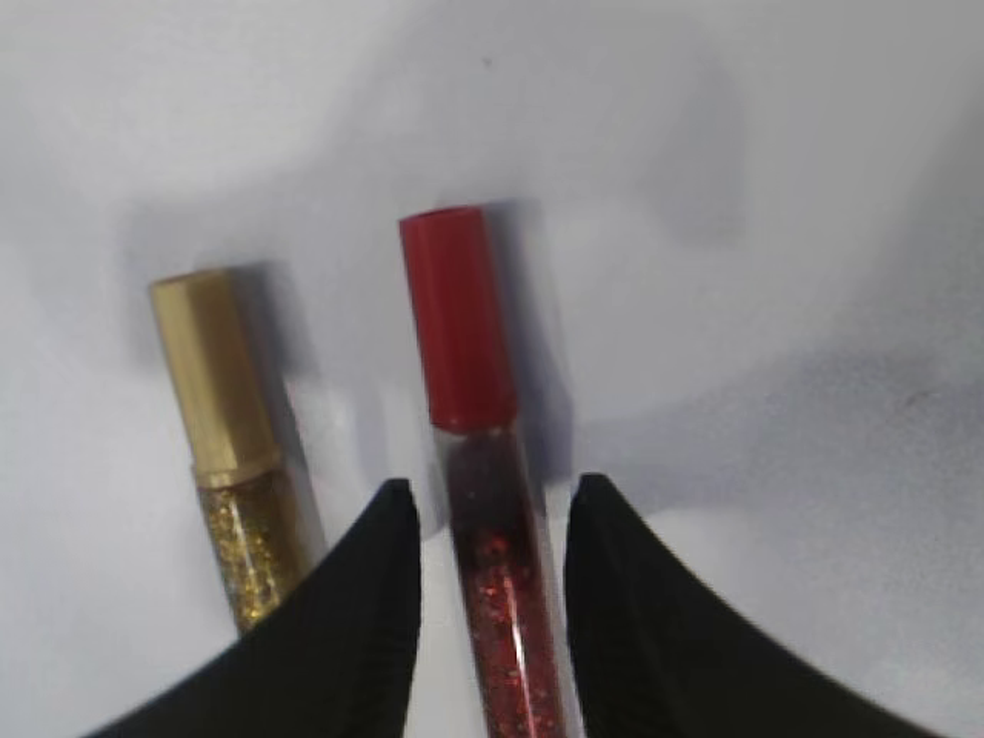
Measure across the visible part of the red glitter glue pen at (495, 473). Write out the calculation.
True size ≈ 1.2 cm
Endpoints: (445, 482), (524, 469)
Apparent size = sqrt((524 - 445)^2 + (482 - 469)^2) = 80 px
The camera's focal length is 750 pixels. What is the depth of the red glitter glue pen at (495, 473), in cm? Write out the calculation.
Distance from the camera = focal length * true size / apparent size = 750 * 1.2 / 80 = 11.2 cm
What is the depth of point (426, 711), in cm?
14.1
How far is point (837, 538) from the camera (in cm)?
12.6
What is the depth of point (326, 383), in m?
0.125
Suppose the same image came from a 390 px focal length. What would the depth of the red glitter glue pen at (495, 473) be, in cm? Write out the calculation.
Distance from the camera = focal length * true size / apparent size = 390 * 1.2 / 80 = 5.8 cm
